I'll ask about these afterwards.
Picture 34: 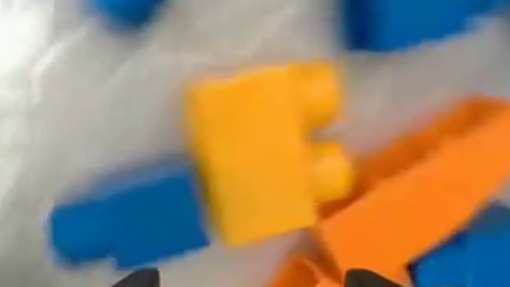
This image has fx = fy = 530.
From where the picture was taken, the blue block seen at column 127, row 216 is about 19.3 cm away.
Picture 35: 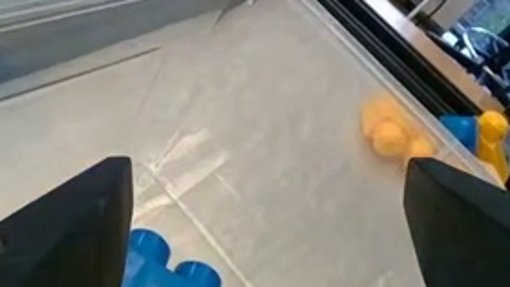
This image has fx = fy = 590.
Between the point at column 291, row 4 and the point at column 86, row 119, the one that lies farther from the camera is the point at column 86, row 119.
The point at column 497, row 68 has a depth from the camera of 300.1 cm.
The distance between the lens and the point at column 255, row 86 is 50.3 cm.
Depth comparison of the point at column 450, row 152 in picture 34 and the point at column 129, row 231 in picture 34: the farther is the point at column 450, row 152 in picture 34.
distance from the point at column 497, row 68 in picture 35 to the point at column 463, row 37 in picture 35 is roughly 32.7 cm
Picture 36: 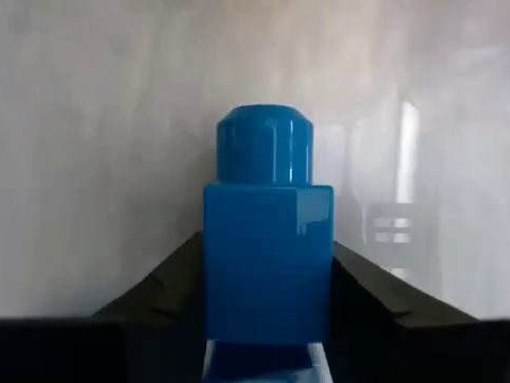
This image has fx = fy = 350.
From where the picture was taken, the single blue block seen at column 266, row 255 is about 8.2 cm away.
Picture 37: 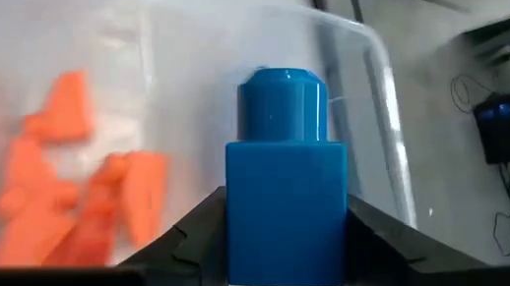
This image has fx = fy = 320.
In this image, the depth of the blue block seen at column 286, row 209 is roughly 8.4 cm.
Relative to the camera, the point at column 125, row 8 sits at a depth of 39.7 cm.
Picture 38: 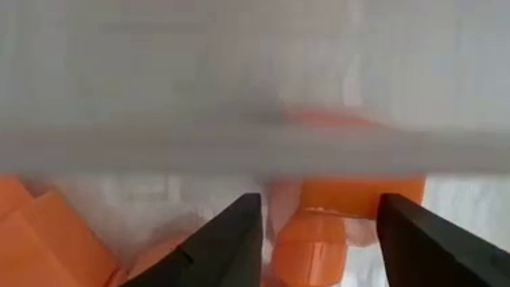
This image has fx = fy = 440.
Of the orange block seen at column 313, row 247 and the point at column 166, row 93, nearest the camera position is the orange block seen at column 313, row 247.
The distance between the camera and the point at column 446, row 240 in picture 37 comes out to 200.4 cm.
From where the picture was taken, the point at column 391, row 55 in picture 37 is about 216.5 cm away.
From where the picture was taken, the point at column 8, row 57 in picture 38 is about 16.5 cm away.
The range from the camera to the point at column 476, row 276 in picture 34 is 24.1 cm.
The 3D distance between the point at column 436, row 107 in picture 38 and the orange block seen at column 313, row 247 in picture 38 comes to 7.9 cm.
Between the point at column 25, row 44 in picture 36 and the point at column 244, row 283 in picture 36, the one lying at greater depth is the point at column 25, row 44 in picture 36.
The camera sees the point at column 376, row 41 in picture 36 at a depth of 11.5 cm.
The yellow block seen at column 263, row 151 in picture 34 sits 19.7 cm from the camera.
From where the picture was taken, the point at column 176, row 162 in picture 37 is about 38.2 cm away.
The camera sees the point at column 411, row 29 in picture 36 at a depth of 11.5 cm.
